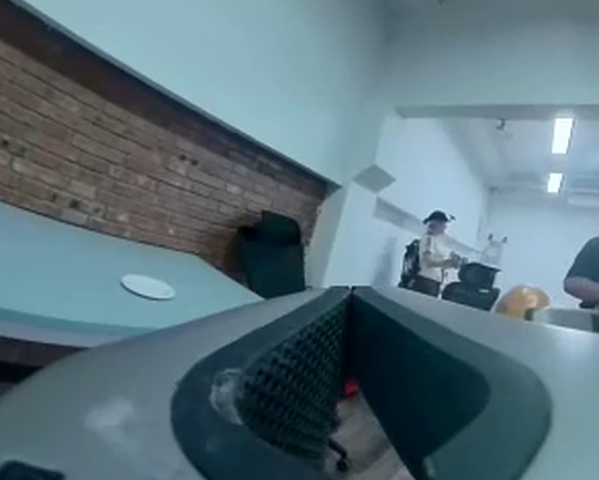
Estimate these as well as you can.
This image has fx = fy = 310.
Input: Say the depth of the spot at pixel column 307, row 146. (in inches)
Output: 73.9 inches
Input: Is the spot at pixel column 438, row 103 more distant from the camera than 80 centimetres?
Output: yes
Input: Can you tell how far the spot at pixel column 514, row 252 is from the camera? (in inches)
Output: 218.7 inches
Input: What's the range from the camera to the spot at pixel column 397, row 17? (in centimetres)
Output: 219.7 centimetres
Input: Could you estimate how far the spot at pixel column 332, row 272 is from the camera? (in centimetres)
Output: 227.0 centimetres
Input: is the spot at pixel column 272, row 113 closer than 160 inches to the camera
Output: yes
